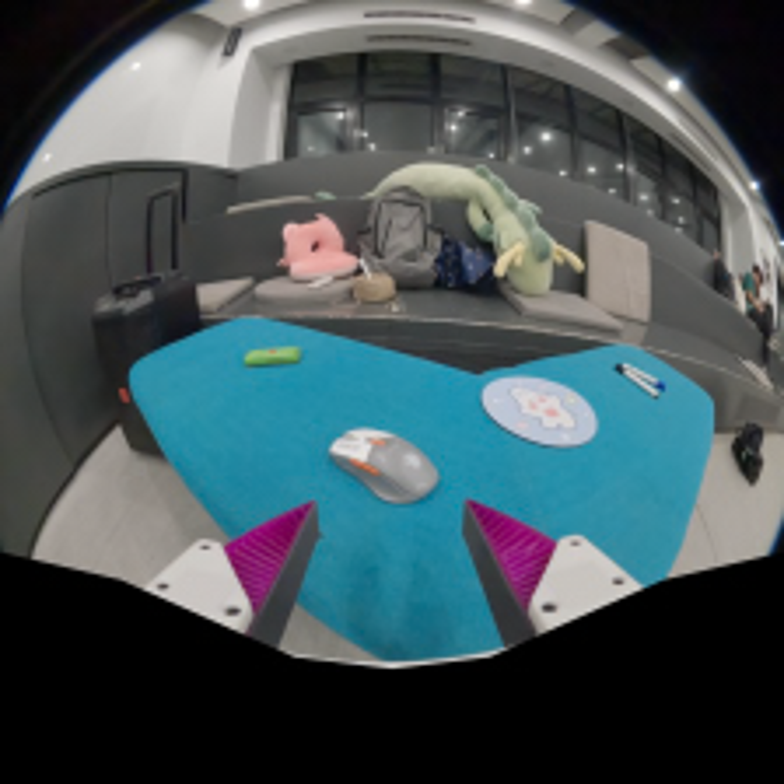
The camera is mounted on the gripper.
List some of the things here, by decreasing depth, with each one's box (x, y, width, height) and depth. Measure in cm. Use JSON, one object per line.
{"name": "pink plush pillow", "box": [280, 214, 77, 66], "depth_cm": 123.8}
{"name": "dark blue bag", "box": [434, 234, 63, 56], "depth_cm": 114.5}
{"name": "beige cushion", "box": [584, 220, 67, 102], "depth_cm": 113.9}
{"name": "gray backpack", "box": [357, 189, 87, 101], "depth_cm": 112.0}
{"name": "green dragon plush toy", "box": [368, 164, 216, 130], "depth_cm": 106.8}
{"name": "beige cushion", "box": [256, 276, 98, 28], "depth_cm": 106.4}
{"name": "beige cushion", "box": [500, 280, 123, 52], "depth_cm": 100.5}
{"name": "brown pouch", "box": [354, 273, 42, 31], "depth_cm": 100.3}
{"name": "beige cushion", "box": [196, 276, 60, 39], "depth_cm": 100.2}
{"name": "green marker", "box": [245, 346, 56, 22], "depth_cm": 56.7}
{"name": "round mouse pad", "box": [483, 378, 115, 70], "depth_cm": 44.2}
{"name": "gray computer mouse", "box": [329, 427, 112, 77], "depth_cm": 30.2}

